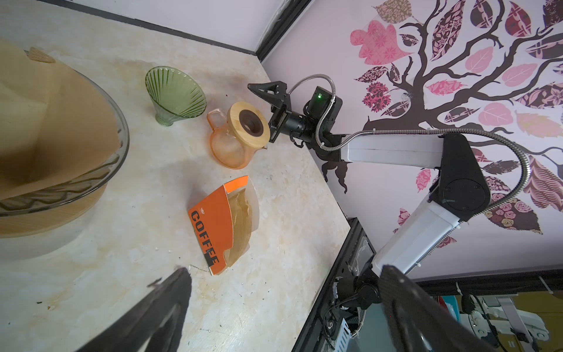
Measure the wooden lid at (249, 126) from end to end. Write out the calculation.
True size ≈ 9.8 cm
Edge pixels: (235, 103), (262, 146)
Apparent size = sqrt((262 - 235)^2 + (146 - 103)^2) = 51 px
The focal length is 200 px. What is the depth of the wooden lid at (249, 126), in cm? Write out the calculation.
Depth = focal length * true size / apparent size = 200 * 9.8 / 51 = 38.4 cm
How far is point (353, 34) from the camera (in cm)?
63.1
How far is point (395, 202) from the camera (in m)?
0.697
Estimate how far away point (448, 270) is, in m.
0.661
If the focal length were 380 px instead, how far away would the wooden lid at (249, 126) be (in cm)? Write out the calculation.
Depth = focal length * true size / apparent size = 380 * 9.8 / 51 = 73.0 cm
